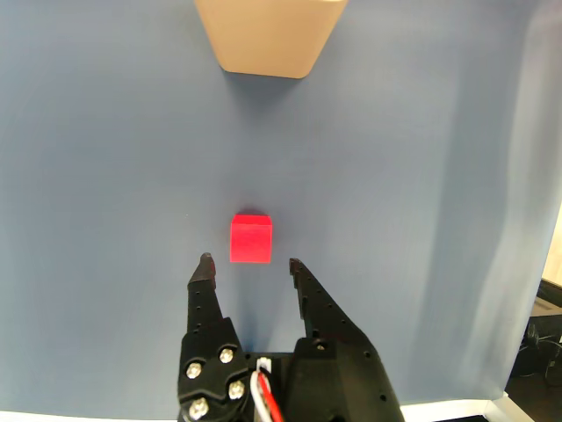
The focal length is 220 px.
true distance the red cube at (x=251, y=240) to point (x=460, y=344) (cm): 24.6
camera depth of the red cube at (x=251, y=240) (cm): 16.6
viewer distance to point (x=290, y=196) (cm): 19.1
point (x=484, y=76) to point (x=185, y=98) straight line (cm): 26.1
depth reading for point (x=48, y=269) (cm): 18.4
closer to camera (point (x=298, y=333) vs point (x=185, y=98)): point (x=185, y=98)
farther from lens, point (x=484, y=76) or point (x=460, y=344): point (x=460, y=344)
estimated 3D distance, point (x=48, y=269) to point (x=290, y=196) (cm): 21.8
